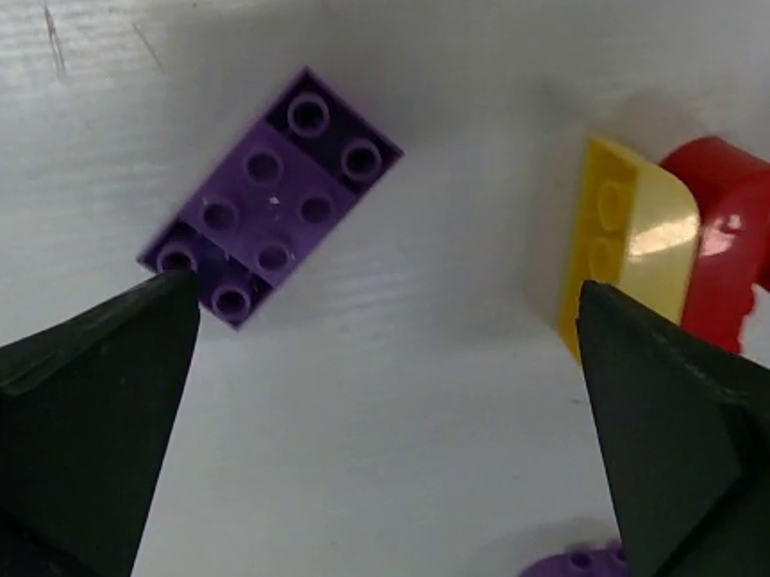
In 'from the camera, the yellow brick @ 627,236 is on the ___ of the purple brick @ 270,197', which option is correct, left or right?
Right.

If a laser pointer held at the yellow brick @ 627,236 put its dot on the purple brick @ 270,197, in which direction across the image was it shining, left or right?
Left.

